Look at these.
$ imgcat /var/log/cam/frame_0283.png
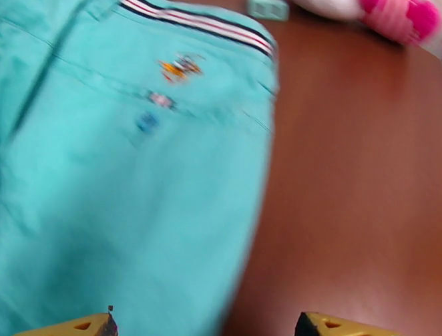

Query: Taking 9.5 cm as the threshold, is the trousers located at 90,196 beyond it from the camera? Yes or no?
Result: yes
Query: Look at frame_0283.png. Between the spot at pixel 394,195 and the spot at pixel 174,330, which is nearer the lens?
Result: the spot at pixel 174,330
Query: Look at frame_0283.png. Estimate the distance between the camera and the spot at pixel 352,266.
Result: roughly 14.3 cm
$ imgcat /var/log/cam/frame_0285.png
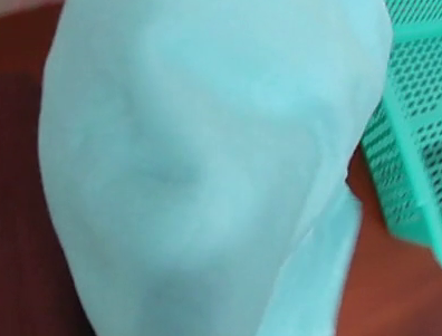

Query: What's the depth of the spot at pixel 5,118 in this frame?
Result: roughly 26.6 cm
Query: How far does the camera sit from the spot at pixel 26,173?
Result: roughly 25.9 cm
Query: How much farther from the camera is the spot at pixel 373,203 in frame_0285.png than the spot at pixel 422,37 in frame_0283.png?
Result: 18.8 cm
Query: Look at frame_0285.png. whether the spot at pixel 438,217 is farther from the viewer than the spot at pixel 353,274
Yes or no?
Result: no
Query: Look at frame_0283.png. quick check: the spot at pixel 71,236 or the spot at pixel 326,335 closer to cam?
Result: the spot at pixel 326,335
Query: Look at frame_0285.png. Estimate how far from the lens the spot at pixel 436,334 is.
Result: roughly 39.4 cm
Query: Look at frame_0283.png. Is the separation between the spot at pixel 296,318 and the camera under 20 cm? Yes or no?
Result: yes
